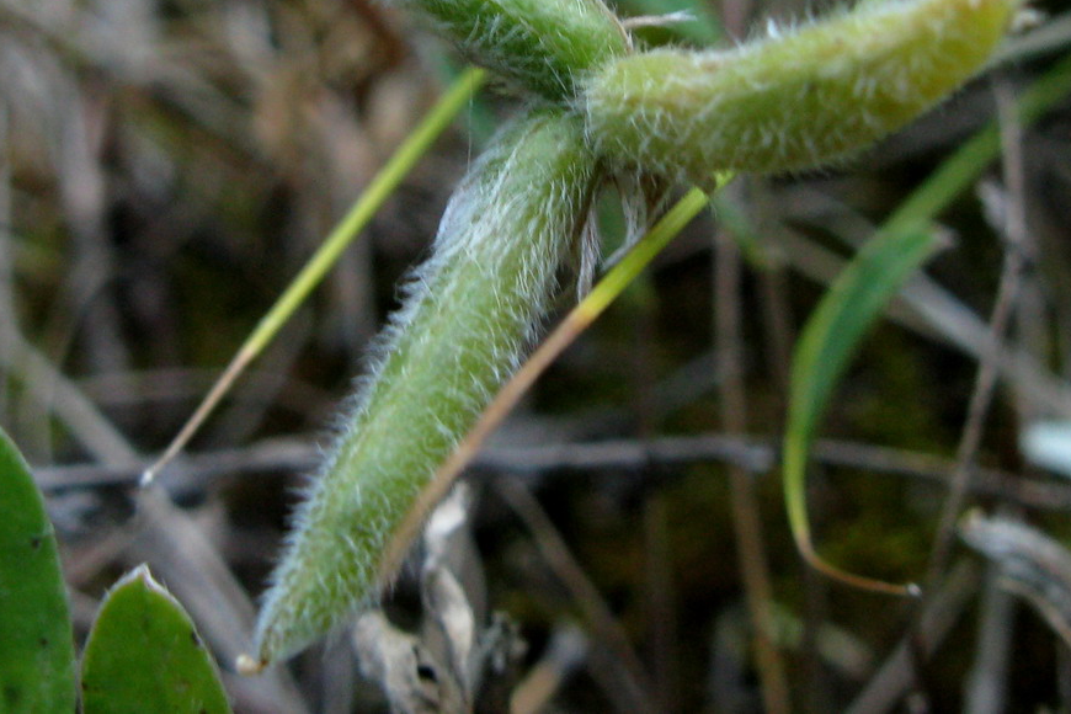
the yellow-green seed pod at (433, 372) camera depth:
7 centimetres.
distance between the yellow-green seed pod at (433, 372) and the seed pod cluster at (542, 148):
1 centimetre.
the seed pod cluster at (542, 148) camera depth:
7 centimetres.
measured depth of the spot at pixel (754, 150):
7 centimetres.
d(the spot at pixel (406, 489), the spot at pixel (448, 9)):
2 centimetres.
